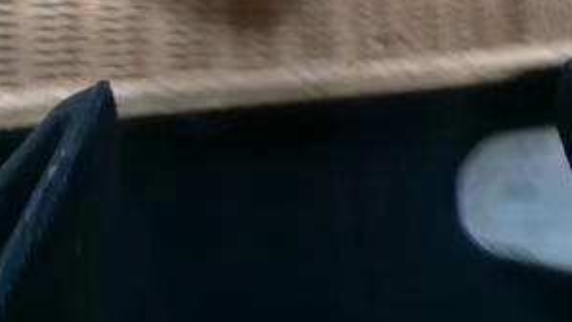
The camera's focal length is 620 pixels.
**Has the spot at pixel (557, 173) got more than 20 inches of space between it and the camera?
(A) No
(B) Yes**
A

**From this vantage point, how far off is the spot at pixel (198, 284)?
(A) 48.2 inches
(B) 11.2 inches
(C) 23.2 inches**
B

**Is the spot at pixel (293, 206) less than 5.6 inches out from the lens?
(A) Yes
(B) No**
B

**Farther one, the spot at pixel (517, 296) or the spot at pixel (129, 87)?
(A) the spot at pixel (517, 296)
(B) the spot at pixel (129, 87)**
A

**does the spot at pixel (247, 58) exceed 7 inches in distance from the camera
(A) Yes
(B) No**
A

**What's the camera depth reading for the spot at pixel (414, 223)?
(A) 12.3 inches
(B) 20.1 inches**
A

